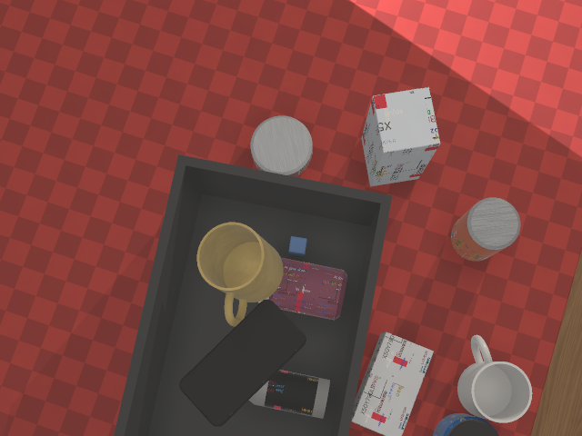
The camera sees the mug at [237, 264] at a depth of 1.084 meters.
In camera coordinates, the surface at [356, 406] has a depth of 1.057 meters.
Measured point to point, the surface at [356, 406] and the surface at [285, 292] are 0.169 meters apart.
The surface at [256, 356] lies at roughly 1.002 meters from the camera.
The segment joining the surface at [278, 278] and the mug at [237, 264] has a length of 0.062 meters.
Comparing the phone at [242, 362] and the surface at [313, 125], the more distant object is the surface at [313, 125].
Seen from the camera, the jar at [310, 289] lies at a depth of 1.071 meters.
